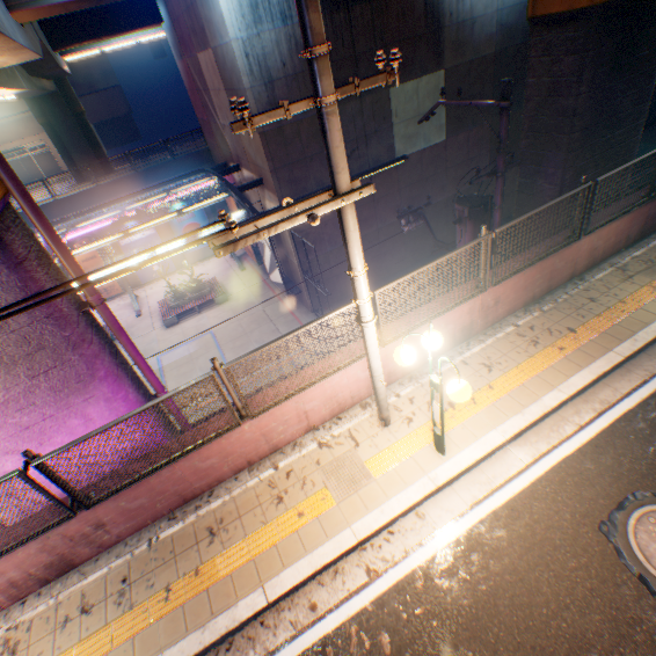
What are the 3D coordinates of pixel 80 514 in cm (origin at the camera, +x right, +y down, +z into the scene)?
(-352, 263, 526)

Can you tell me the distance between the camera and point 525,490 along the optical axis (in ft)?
18.1

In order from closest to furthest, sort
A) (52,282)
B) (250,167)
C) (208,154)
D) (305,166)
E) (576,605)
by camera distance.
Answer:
(576,605) → (52,282) → (305,166) → (250,167) → (208,154)

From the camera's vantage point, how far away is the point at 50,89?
21651 millimetres

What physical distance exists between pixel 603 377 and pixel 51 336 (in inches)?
355

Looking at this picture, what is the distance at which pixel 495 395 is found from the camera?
6.57 metres

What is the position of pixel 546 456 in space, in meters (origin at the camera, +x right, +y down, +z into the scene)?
(3.32, 1.94, 5.84)

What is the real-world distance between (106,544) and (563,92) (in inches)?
490

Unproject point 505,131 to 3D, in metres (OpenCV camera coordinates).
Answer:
(3.92, -4.35, 8.16)

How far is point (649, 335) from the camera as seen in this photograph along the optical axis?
689 centimetres

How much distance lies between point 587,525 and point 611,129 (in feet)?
30.2

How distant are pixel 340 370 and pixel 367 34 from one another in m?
14.7

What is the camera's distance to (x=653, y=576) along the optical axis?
4.56 m

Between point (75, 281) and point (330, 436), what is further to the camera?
point (330, 436)

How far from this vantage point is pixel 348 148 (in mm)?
16176

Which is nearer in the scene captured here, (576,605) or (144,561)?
(576,605)

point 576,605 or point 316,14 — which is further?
point 576,605

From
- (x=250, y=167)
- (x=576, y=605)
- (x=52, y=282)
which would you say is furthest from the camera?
(x=250, y=167)

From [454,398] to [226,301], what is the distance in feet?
64.8

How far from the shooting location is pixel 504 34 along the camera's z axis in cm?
1702

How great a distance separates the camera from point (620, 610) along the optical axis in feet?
14.4

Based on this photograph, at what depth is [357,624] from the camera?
4743 millimetres

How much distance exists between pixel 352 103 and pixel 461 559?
16154 mm
